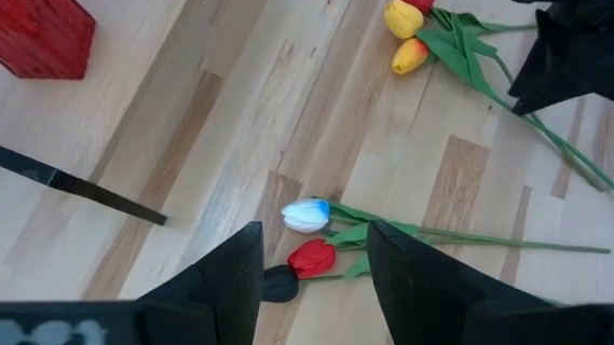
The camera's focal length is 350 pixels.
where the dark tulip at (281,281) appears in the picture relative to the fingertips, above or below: below
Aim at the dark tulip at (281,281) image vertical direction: down
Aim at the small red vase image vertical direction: up
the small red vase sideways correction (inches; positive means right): -6.7
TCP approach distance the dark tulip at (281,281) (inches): 7.0
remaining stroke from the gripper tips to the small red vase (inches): 5.2
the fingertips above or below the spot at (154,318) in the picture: above
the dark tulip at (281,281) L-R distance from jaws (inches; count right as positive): -0.6
